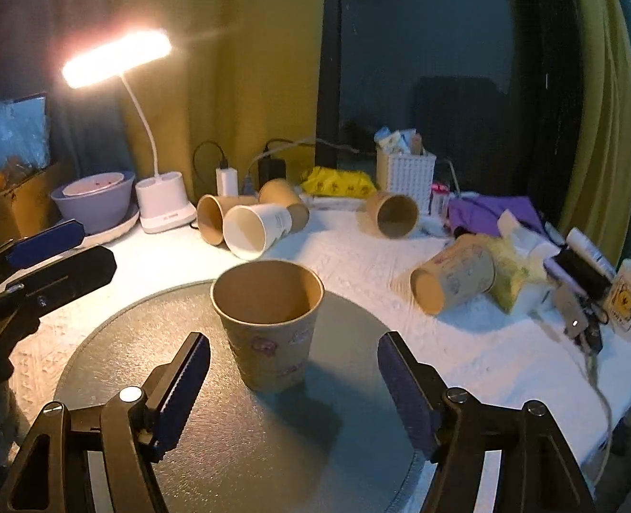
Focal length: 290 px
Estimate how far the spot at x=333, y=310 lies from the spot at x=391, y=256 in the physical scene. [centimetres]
15
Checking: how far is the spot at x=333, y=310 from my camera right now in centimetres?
30
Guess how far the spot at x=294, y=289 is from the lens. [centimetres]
22
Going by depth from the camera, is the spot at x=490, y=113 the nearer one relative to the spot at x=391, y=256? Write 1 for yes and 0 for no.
0
